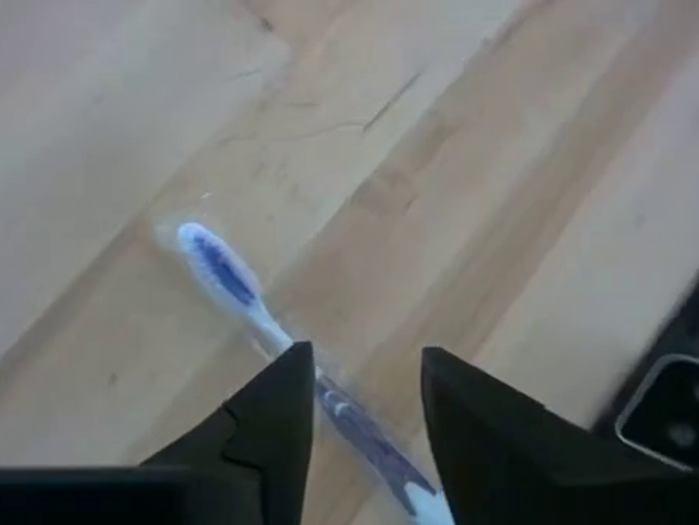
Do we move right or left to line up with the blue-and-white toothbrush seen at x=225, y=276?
left
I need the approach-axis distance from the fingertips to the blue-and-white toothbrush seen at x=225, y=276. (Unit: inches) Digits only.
2
